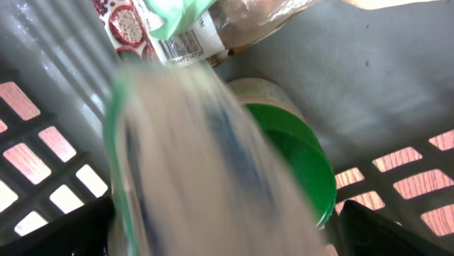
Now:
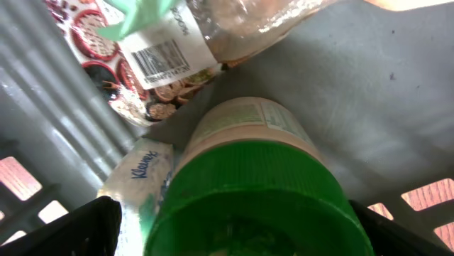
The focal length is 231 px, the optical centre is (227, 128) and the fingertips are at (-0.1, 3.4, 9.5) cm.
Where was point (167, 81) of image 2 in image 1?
[184, 63]
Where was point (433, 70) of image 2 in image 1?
[399, 58]
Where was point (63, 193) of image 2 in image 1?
[93, 159]
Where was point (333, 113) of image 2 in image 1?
[319, 93]
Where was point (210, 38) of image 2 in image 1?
[220, 29]
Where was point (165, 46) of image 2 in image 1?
[186, 35]
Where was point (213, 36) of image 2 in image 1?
[223, 28]
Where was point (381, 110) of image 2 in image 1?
[358, 91]
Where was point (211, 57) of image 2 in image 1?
[220, 45]
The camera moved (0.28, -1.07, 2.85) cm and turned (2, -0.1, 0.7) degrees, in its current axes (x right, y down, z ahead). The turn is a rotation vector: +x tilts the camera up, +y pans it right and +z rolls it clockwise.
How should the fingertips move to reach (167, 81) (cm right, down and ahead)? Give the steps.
Match in image 1: (184, 63)
Lens distortion: small
Corrected for the turn = (184, 63) rotated by (-2, 0.1, -0.7) degrees = (184, 72)
Shift in x = 184 - 167 = 17 px
Pixels from centre = 184 - 227 = -43 px
Depth = (focal length · move right - pixels from centre · move ahead) / shift = (231 · 0.28 - (-43) · 2.85) / 17 = (64.68 - (-122.55)) / 17 = 187.23 / 17 = 11.0 cm
Right of the camera = (x - centre x) · depth / focal length = (167 - 227) · 11.0 / 231 = -2.9 cm
Down from the camera = (y - centre y) · depth / focal length = (81 - 128) · 11.0 / 231 = -2.2 cm
From the fingertips = (right, down, depth) - fingertips = (-2.9, -2.2, 11.0) - (-0.1, 3.4, 9.5) = (-2.8, -5.6, 1.5) cm
Is that point where the fingertips would close? no
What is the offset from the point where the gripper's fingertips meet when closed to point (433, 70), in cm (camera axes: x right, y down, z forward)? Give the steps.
Match in image 1: (399, 58)
Lens distortion: small
Corrected for the turn = (399, 58) rotated by (-2, 0.1, -0.7) degrees = (397, 65)
Shift in x = 397 - 433 = -36 px
Pixels from centre = 397 - 227 = 170 px
Depth = (focal length · move right - pixels from centre · move ahead) / shift = (231 · 0.28 - 170 · 2.85) / (-36) = (64.68 - 484.5) / (-36) = -419.82 / (-36) = 11.7 cm
Right of the camera = (x - centre x) · depth / focal length = (433 - 227) · 11.7 / 231 = 10.4 cm
Down from the camera = (y - centre y) · depth / focal length = (70 - 128) · 11.7 / 231 = -2.9 cm
From the fingertips = (right, down, depth) - fingertips = (10.4, -2.9, 11.7) - (-0.1, 3.4, 9.5) = (10.5, -6.3, 2.2) cm
Is that point where the fingertips would close? no
